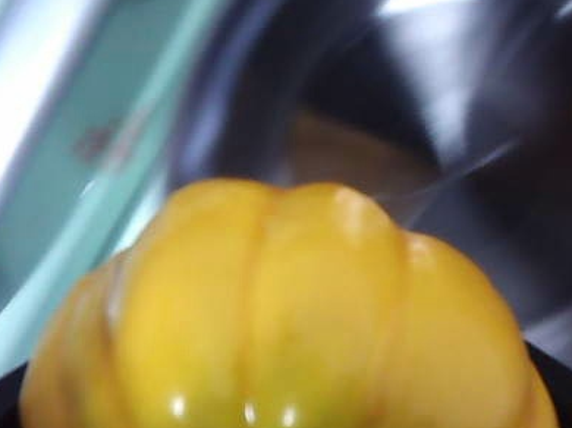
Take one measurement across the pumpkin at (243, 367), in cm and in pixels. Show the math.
Actual size ≈ 6.7 cm
Edges: (31, 367), (534, 367)
Size in the image = 534 - 31 = 503 px
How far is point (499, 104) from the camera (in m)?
0.18
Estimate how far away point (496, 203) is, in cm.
18.6
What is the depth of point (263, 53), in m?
0.18
